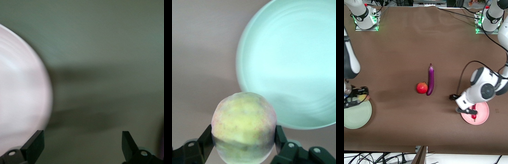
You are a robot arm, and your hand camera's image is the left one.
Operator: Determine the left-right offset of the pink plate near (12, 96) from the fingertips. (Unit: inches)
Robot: 4.3 in to the left
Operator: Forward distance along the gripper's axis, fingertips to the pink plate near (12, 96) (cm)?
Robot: 3.6 cm
